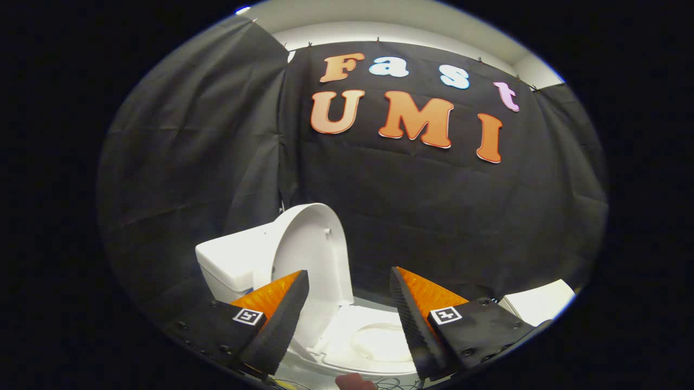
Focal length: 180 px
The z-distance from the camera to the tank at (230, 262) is 20 cm.
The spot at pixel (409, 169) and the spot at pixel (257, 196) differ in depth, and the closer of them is the spot at pixel (409, 169).
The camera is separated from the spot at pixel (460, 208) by 94 cm.
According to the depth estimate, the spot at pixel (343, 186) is 120 cm from the camera.
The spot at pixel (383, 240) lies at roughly 116 cm from the camera.
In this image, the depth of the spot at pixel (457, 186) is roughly 93 cm.
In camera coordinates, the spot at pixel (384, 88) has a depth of 96 cm.
